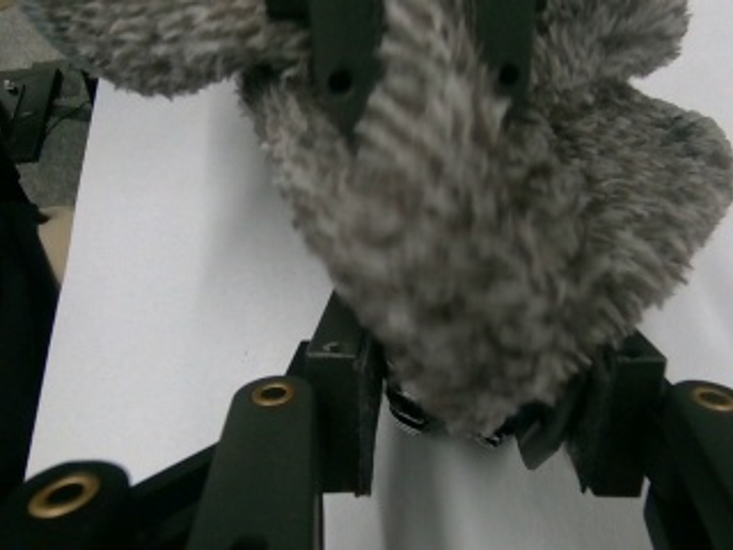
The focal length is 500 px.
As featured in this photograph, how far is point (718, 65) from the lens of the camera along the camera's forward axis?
0.192 metres

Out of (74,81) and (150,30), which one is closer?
(150,30)

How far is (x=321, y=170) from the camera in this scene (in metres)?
0.063

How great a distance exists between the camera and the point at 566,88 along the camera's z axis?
0.077 metres

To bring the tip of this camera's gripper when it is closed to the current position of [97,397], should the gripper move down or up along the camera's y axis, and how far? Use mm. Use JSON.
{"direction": "down", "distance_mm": 23}

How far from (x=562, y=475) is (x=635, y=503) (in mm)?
17

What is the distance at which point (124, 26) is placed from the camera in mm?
75

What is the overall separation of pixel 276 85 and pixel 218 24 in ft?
0.036

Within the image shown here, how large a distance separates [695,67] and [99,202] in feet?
0.756

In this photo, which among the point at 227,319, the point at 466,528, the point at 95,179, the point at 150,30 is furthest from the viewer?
the point at 95,179

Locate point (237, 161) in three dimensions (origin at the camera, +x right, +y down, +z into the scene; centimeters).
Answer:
(-4.4, -3.9, 17.5)

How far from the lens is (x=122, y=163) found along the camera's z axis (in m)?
0.177

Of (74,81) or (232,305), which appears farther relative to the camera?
(74,81)

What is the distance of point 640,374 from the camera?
6.5 cm

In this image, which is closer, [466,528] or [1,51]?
[466,528]

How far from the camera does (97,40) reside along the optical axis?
0.078 metres

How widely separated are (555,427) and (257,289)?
9.7 cm

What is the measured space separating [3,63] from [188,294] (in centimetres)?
156.0

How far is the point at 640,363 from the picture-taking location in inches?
2.52

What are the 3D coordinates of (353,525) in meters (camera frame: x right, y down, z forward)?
(-0.003, 0.057, 0.114)

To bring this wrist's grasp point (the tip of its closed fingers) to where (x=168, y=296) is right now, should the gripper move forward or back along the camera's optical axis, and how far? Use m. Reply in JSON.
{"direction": "forward", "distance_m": 0.037}

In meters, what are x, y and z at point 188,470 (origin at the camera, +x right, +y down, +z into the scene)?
(-0.023, 0.026, 0.067)

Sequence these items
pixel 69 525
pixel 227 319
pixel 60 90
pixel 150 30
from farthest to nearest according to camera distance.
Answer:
pixel 60 90
pixel 227 319
pixel 150 30
pixel 69 525

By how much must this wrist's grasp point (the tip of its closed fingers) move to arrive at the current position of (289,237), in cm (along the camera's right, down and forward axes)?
(-4.2, -2.0, 4.6)

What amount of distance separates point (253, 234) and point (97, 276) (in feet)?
0.151

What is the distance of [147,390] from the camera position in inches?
5.27

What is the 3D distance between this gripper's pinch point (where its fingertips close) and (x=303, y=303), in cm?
5.0
